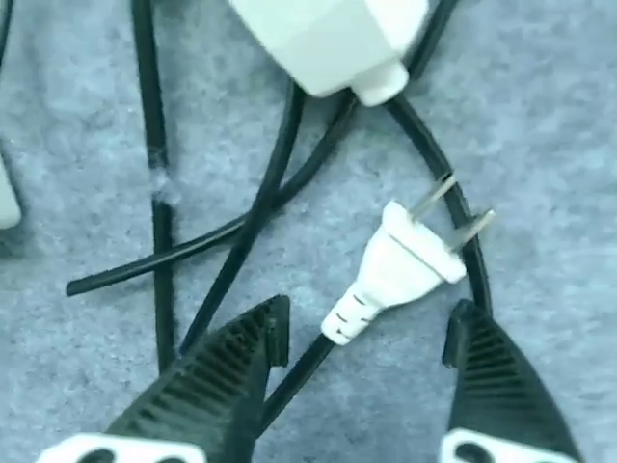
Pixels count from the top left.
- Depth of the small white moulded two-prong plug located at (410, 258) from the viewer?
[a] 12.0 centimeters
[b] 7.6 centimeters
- [a]
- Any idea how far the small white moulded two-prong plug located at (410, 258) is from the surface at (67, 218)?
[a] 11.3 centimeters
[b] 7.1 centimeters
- [a]
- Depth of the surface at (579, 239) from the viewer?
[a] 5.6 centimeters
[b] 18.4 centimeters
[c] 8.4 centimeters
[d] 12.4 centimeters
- [d]
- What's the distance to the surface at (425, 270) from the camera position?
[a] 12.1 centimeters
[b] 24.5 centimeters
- [a]
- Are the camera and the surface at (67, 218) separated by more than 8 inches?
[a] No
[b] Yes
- [a]
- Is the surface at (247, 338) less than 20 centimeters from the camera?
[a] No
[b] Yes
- [b]
